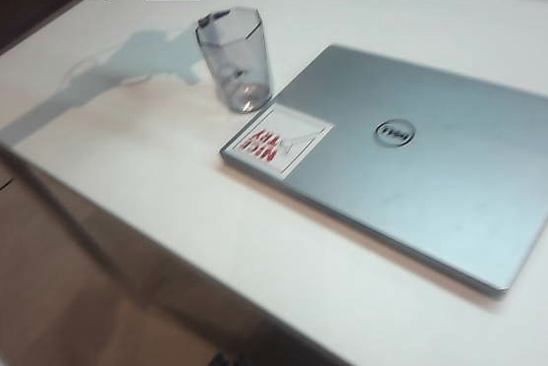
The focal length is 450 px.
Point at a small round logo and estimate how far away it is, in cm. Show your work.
Pixel: (394, 135)
Opposite edges: (374, 133), (414, 133)
Span in pixels = 414 - 374 = 40 px
Actual span ~ 4.1 cm
Depth = focal length * actual span / span in pixels = 450 * 4.1 / 40 = 46.1 cm
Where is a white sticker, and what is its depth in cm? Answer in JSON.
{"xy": [279, 141], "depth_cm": 50.2}
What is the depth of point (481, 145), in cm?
43.7
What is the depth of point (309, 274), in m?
0.409
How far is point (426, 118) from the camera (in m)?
0.474
